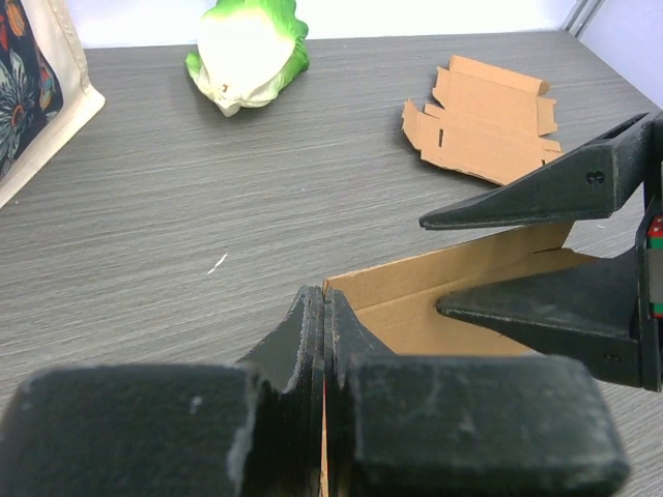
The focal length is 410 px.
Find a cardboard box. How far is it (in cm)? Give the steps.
Position in the image: (491, 121)
Edge pixels: (425, 104), (559, 143)
Size in pixels = √((559 − 425)² + (143 − 104)²) = 140 px
Physical size ≈ 17.3 cm
Distance from the camera = focal length × physical size ÷ size in pixels = 410 × 17.3 ÷ 140 = 50.7 cm
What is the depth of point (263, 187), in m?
0.383
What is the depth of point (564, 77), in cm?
61.2
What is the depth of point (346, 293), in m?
0.167
